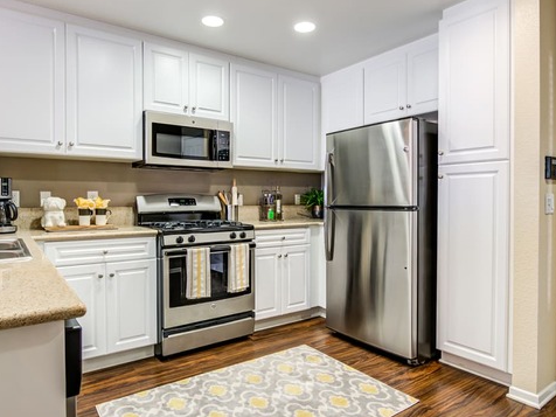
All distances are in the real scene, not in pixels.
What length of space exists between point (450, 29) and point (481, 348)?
83.3 inches

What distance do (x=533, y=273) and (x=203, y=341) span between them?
2.25 m

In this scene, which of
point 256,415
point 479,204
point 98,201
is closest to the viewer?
point 256,415

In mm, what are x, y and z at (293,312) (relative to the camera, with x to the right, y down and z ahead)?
(146, 959, 3604)

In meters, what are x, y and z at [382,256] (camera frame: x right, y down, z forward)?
(0.77, 0.35, 2.87)

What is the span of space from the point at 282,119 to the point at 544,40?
2.18 meters

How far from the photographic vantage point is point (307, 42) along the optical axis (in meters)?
3.19

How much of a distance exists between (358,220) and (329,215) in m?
0.34

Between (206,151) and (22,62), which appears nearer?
(22,62)

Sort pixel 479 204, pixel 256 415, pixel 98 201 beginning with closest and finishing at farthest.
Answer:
pixel 256 415 < pixel 479 204 < pixel 98 201

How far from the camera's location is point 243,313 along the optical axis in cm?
321

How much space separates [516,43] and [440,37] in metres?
0.55

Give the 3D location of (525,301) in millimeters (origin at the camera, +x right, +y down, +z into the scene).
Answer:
(1421, 536, 2234)

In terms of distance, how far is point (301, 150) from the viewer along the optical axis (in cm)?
396

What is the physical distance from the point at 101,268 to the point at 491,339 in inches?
101

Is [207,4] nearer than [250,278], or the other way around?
[207,4]

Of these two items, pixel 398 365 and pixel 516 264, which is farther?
pixel 398 365

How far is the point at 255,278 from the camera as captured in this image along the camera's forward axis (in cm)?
331

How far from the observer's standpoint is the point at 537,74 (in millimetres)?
2163

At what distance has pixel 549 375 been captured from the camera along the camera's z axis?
7.46 feet

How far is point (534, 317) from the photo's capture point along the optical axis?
7.17ft

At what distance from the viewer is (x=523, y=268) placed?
7.35 ft

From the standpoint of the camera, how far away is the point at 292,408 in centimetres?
215
